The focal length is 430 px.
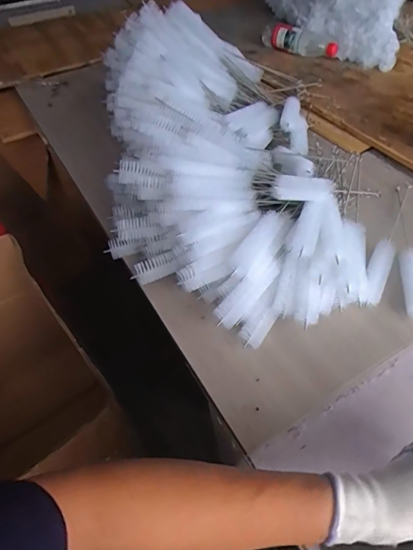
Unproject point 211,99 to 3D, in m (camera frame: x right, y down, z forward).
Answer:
(0.010, -0.326, 0.794)

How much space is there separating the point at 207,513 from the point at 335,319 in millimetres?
310

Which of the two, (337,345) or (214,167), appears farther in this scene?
(214,167)

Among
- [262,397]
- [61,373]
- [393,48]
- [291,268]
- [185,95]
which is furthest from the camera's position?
[61,373]

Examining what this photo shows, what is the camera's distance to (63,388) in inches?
54.13

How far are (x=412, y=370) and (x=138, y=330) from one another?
3.805 feet

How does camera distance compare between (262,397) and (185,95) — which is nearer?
(262,397)

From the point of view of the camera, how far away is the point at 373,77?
3.544ft

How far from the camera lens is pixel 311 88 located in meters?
0.994

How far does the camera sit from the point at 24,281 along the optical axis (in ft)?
4.042

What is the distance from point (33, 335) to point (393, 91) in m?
1.194

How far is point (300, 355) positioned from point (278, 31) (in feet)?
3.402

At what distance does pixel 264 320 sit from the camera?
0.580 metres

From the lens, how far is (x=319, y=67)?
3.804 feet

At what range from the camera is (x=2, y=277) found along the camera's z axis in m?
1.200

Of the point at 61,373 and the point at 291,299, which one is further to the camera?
the point at 61,373

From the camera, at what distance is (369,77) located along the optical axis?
1080mm

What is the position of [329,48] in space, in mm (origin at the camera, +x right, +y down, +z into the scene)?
(338, -623, 1149)

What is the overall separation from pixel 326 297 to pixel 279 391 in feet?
0.467

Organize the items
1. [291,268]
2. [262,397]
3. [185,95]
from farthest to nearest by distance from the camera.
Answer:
[185,95]
[291,268]
[262,397]

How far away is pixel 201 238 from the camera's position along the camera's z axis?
0.577 meters

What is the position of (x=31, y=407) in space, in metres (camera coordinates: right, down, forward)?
(-0.526, 0.399, 1.359)

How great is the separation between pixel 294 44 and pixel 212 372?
1020 millimetres
